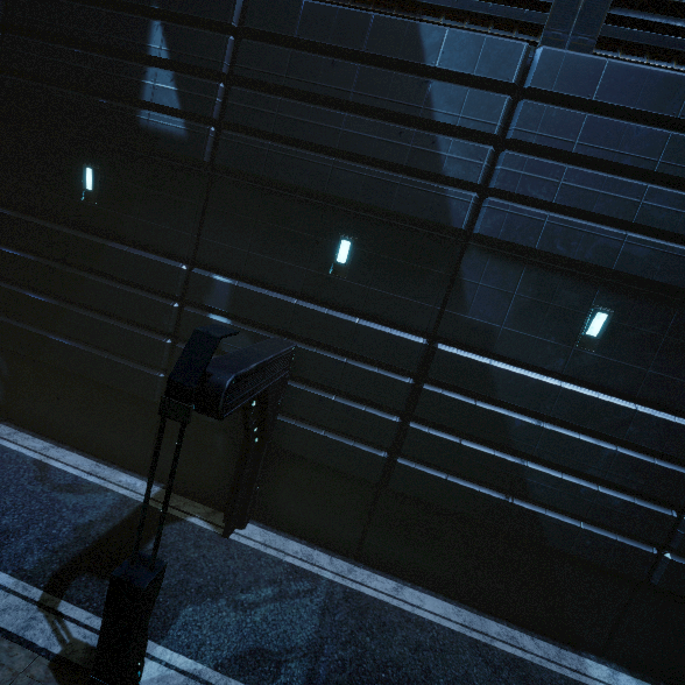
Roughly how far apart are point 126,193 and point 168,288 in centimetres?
258

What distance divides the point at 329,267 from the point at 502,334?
162 inches

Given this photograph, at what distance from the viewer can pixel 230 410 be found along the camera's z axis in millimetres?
5702

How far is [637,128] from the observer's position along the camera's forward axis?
7.18m

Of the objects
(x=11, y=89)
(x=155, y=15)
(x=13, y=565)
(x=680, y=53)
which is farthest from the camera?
(x=11, y=89)

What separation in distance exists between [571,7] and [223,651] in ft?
44.6

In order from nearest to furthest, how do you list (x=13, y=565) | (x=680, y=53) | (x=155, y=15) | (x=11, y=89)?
1. (x=13, y=565)
2. (x=680, y=53)
3. (x=155, y=15)
4. (x=11, y=89)

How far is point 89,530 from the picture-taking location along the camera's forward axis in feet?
25.9

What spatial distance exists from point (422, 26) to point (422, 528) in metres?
10.9

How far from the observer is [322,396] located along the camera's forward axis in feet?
28.8

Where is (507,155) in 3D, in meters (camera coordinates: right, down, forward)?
(3.26, -3.70, 7.55)

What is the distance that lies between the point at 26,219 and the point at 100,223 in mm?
2005

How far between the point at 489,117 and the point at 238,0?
5.86 m

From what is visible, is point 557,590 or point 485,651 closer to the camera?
point 485,651

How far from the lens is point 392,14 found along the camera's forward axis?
26.1 ft

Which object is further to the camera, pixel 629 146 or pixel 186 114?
pixel 186 114

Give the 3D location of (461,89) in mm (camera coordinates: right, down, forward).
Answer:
(2351, -5005, 7523)

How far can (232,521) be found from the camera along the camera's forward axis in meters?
8.76

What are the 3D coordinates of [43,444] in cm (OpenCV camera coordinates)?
(-835, 285, 1010)

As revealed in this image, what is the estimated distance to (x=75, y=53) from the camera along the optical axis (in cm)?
860

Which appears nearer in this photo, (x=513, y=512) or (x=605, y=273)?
(x=605, y=273)

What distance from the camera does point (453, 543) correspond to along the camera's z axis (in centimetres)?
898

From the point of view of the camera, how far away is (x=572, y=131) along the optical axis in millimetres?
7338
